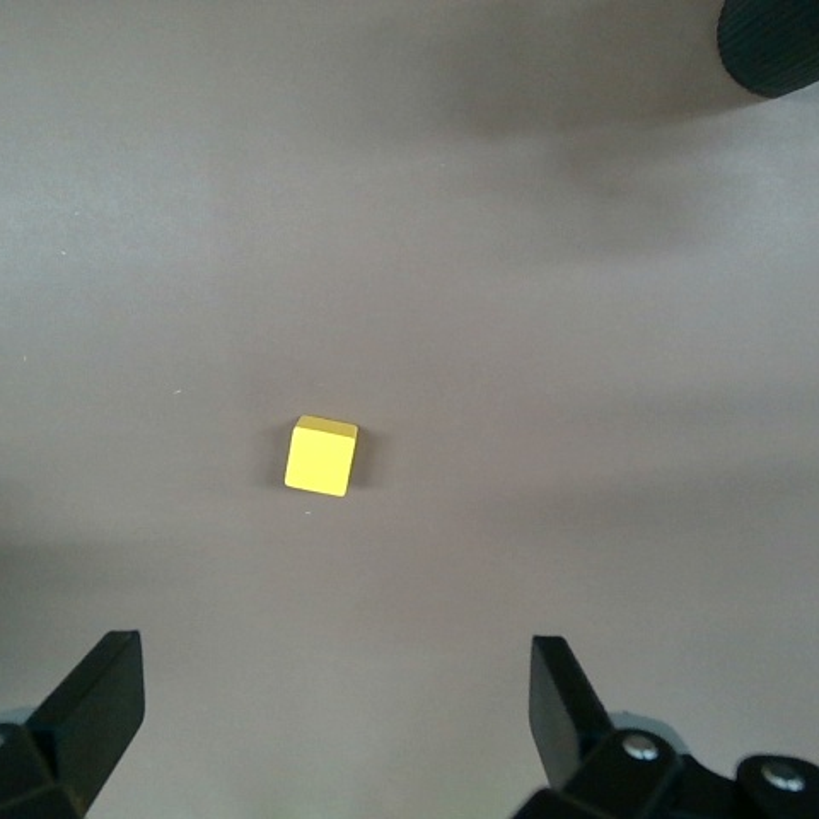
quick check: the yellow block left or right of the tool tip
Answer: Left
